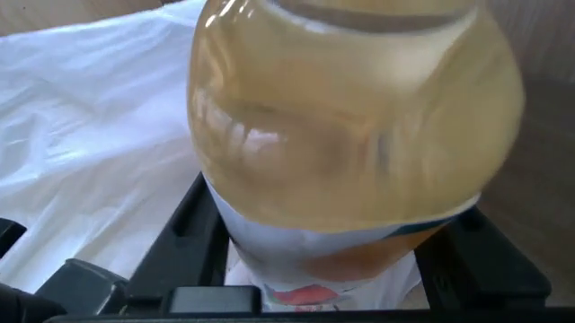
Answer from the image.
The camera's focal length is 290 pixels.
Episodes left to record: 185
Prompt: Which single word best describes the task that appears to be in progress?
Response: Grasping

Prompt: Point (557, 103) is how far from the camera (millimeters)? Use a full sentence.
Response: Point (557, 103) has a depth from the camera of 206 millimetres.

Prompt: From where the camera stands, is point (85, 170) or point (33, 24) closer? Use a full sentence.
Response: Of point (85, 170) and point (33, 24), the shallower in depth is point (85, 170).

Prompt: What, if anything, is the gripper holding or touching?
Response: It appears to be holding a clear container of amber-yellow liquid.

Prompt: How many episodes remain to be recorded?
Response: 185 episodes

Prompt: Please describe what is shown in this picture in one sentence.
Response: A clear container of amber-yellow liquid with a partly visible label is seen up close between black gripper fingers, with white plastic sheeting or a bag and a brown surface behind it.

